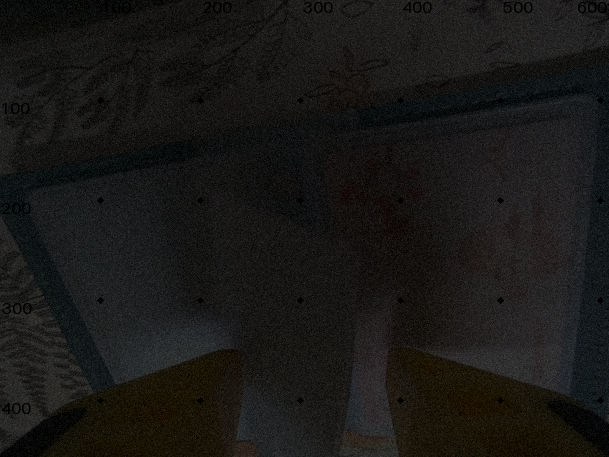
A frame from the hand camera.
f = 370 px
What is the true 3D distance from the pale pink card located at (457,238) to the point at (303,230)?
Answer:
Approximately 0.038 m.
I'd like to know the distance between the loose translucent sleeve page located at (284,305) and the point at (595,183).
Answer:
Approximately 0.080 m.
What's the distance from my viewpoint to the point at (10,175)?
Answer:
Approximately 0.108 m.
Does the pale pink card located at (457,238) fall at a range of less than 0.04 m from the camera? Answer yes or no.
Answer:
No.
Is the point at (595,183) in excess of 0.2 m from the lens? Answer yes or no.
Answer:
No.
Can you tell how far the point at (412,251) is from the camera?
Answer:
Approximately 0.093 m.
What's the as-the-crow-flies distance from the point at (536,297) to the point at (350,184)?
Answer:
Approximately 0.058 m.
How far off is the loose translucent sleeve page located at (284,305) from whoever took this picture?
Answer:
Approximately 0.096 m.
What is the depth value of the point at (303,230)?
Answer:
Approximately 0.092 m.
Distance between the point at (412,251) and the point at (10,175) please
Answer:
Approximately 0.117 m.
